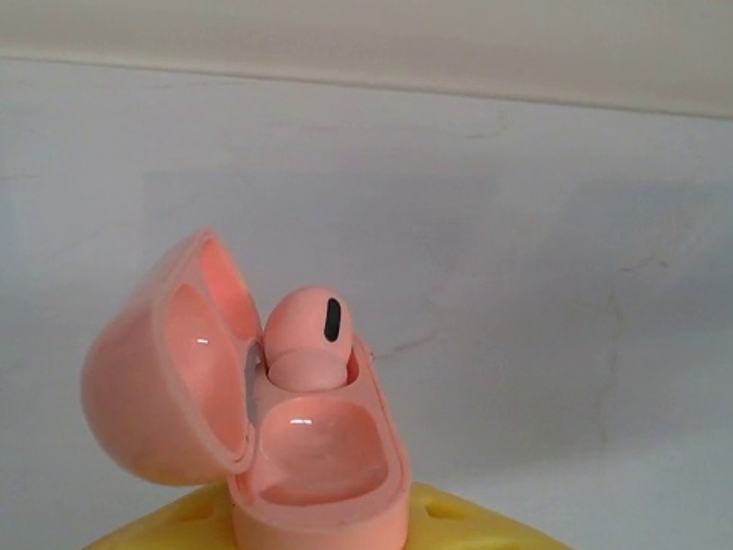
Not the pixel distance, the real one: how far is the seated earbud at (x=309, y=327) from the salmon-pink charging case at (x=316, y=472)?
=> 24 millimetres
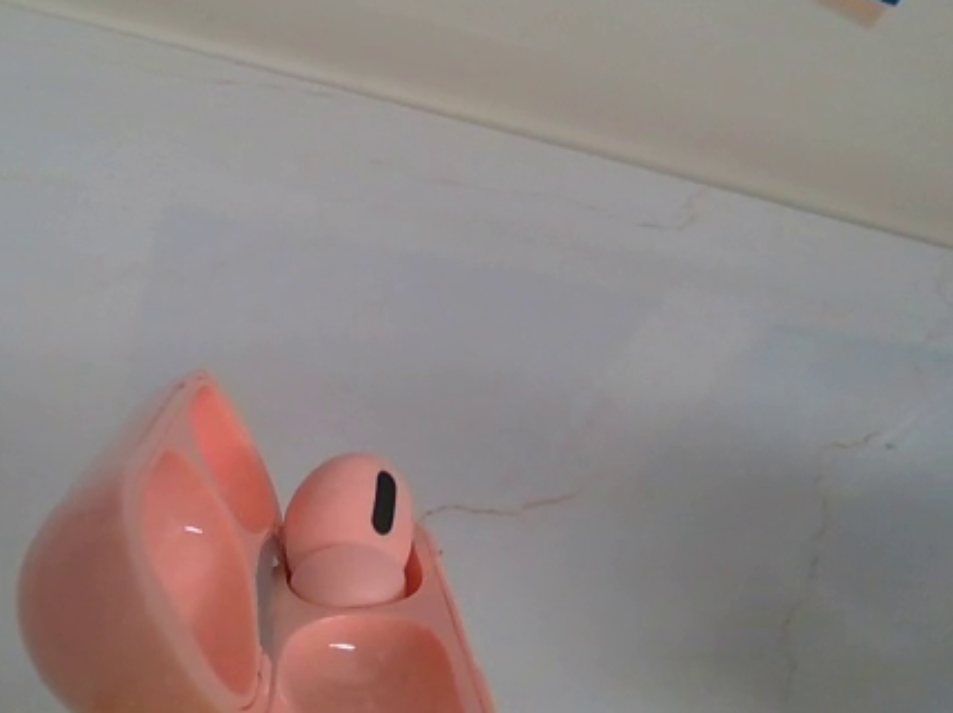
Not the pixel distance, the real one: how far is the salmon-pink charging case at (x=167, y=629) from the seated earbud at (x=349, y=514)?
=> 32 millimetres
